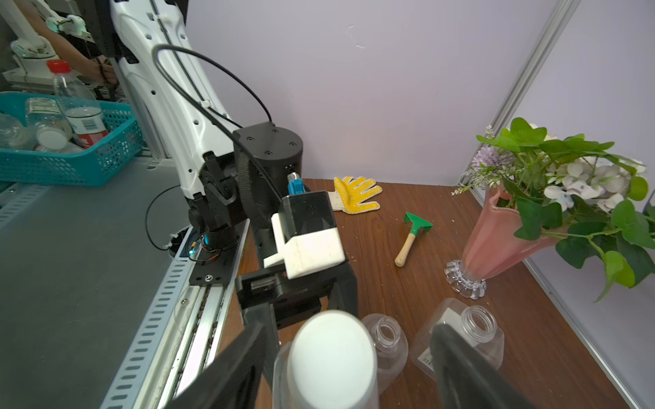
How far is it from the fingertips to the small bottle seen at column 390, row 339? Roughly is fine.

21 cm.

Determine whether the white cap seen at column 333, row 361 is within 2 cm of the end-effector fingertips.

yes

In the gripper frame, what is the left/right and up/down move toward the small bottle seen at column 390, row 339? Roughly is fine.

6 cm right, 17 cm down.

